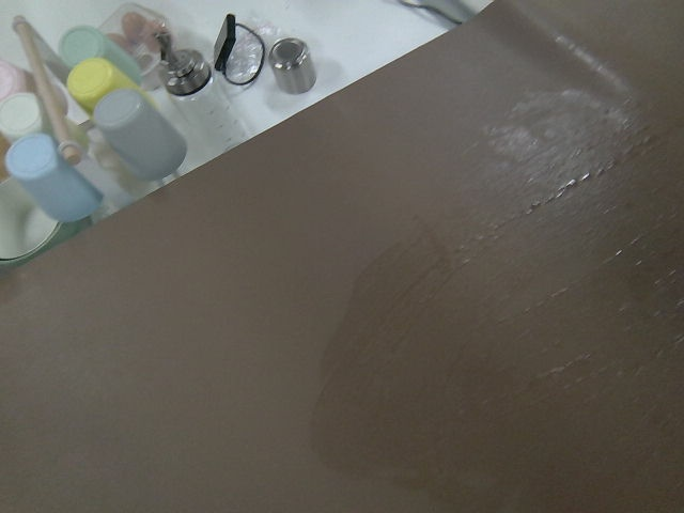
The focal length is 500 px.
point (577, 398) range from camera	0.385 meters.
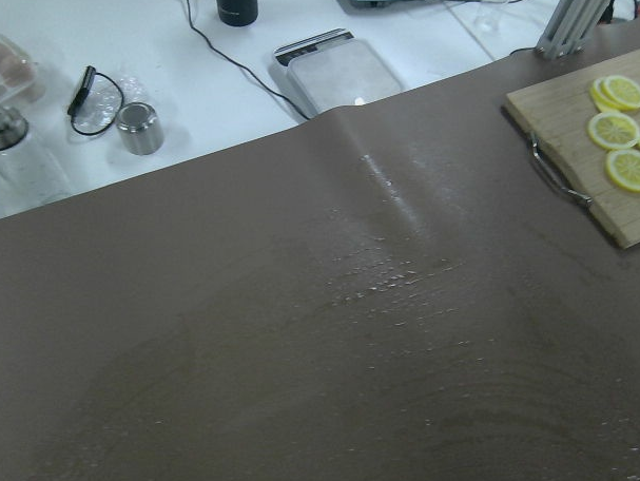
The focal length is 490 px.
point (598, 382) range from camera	0.466 meters.
